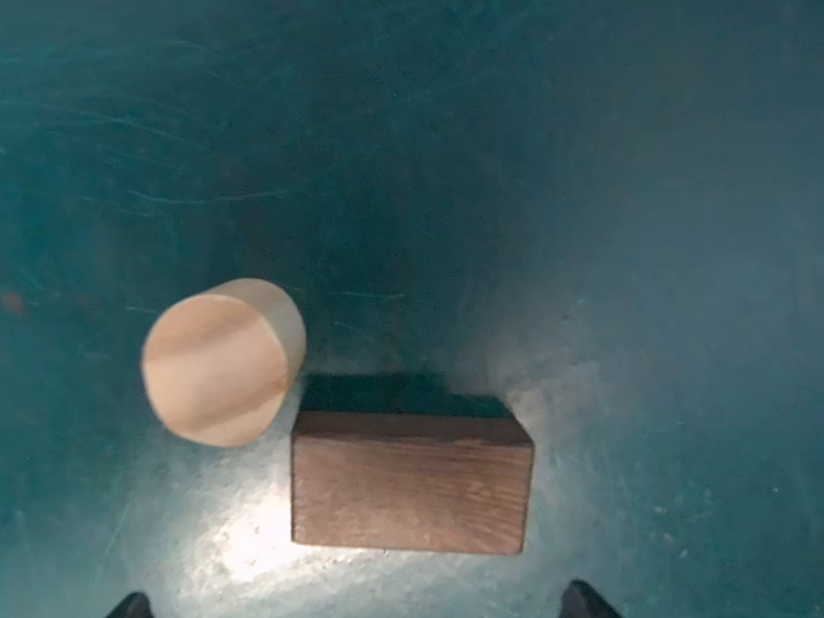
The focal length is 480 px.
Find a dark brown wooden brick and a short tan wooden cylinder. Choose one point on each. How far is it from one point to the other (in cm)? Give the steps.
Dark brown wooden brick: at (398, 481), depth ≈ 11.9 cm
Short tan wooden cylinder: at (223, 354), depth ≈ 9.7 cm
Gap across the image ≈ 4.9 cm
Depth gap = 11.9 − 9.7 = 2.2 cm
Distance = √(gap across the image² + depth gap²) = √(4.9² + 2.2²) = 5.4 cm
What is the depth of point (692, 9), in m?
0.107
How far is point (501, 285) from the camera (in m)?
0.122
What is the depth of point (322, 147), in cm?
11.7
